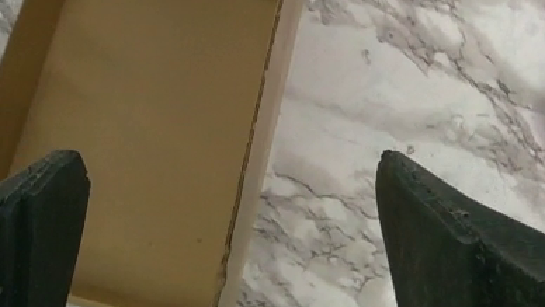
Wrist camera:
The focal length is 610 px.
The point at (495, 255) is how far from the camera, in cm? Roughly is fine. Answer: Looks like 8 centimeters.
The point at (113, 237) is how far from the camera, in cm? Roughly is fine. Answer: Looks like 44 centimeters.
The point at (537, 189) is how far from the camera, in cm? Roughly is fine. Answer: Looks like 47 centimeters.
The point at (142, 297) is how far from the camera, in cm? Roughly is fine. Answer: Looks like 44 centimeters.
